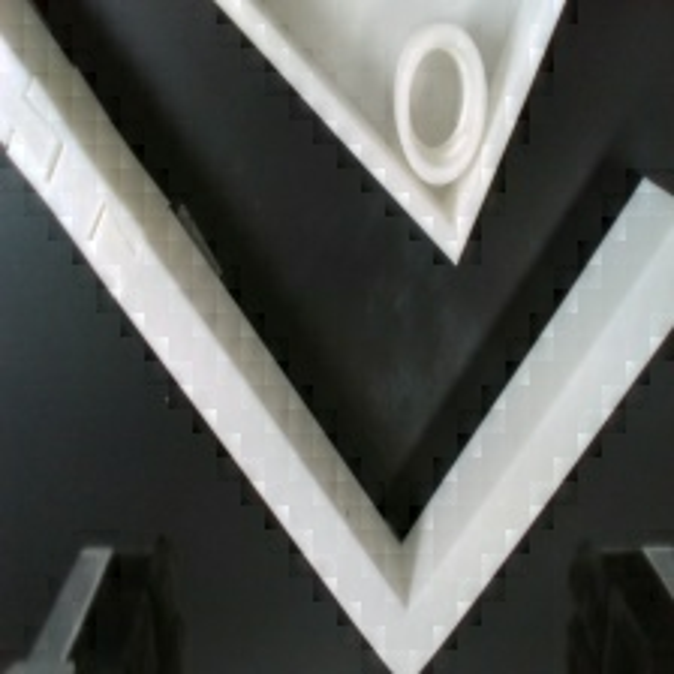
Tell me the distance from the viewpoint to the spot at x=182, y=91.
20.7 centimetres
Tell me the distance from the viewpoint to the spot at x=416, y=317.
22.6 centimetres
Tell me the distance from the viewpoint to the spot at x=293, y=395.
22.7 centimetres
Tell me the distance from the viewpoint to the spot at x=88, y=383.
23.8 centimetres
